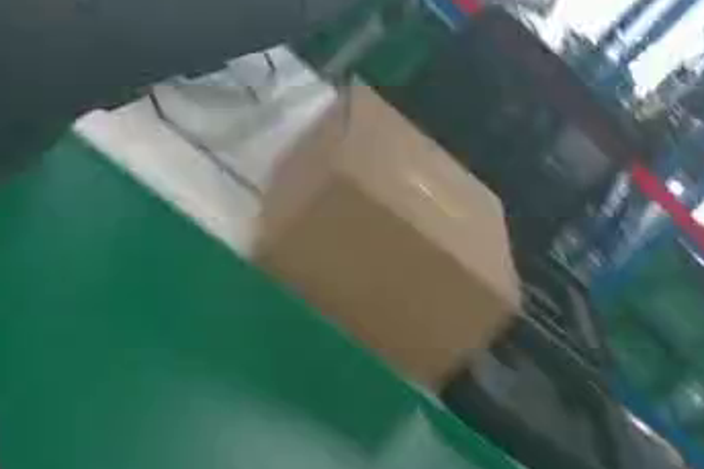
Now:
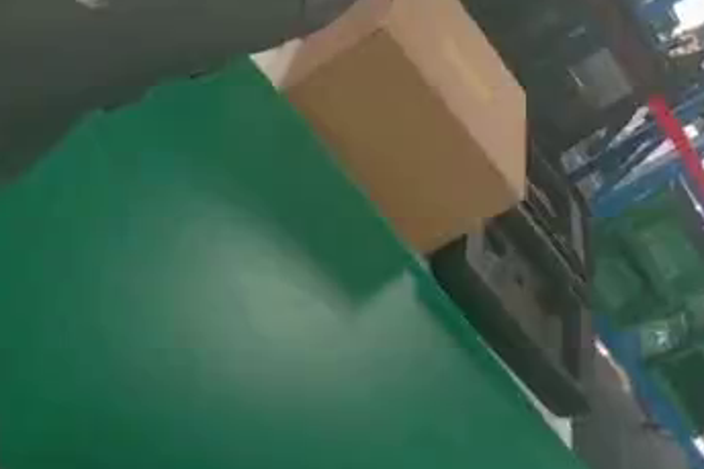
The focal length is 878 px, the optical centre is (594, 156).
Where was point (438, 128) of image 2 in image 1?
[418, 256]
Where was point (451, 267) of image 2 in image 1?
[463, 394]
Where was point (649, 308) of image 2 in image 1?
[678, 373]
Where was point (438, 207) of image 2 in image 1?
[436, 336]
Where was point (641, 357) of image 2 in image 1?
[682, 424]
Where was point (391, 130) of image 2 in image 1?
[371, 270]
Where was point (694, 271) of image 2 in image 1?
out of view
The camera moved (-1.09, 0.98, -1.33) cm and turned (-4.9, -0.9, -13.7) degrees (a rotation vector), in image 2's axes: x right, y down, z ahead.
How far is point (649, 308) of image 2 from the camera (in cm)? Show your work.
Match in image 1: (678, 373)
Lens distortion: small
With the camera's turn undone = (678, 373) rotated by (4.9, 0.9, 13.7) degrees = (646, 311)
Shift in x = 646 - 649 = -3 px, too small to triangulate
Estimated depth ≈ 272.6 cm
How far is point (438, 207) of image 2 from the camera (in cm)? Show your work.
Match in image 1: (436, 336)
Lens distortion: small
With the camera's turn undone = (436, 336) rotated by (4.9, 0.9, 13.7) degrees = (423, 219)
Shift in x = 423 - 438 = -15 px
Pixels from centre = 423 - 594 = -171 px
Depth = (focal length · move right - pixels from centre · move ahead) / shift = (878 · (-1.09) - (-171) · (-1.33)) / (-15) = (-957.02 - 227.43) / (-15) = -1184.45 / (-15) = 79.0 cm
